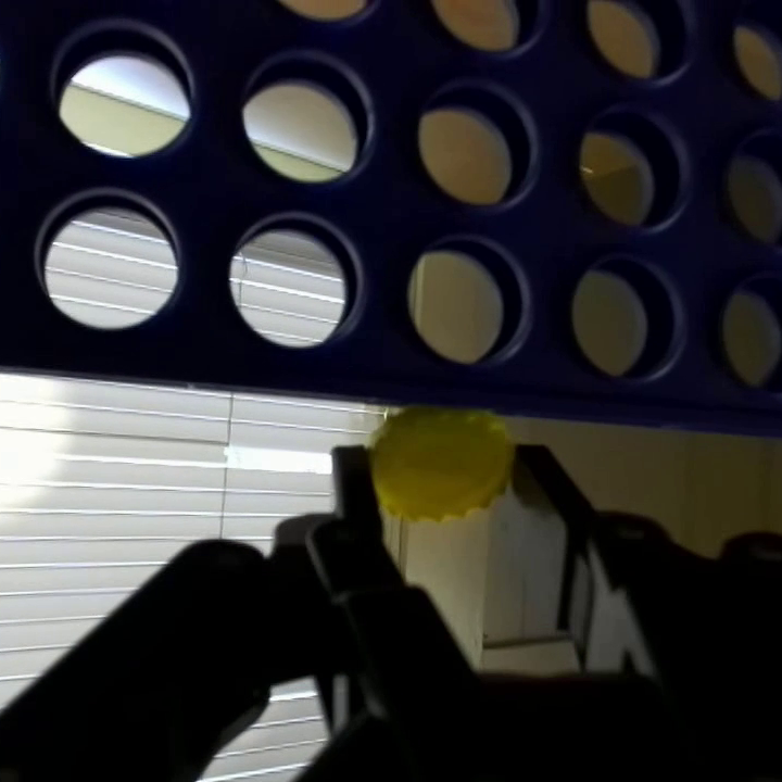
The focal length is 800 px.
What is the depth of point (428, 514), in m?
0.163
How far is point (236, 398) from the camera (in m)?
0.710
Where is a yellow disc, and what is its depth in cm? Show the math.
Location: (440, 464)
Endpoints: (442, 408), (442, 521)
Size in the image = 521 − 408 = 113 px
True size ≈ 2.3 cm
Distance from the camera = focal length × true size ÷ size in the image = 800 × 2.3 ÷ 113 = 16.3 cm
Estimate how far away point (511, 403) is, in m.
0.165
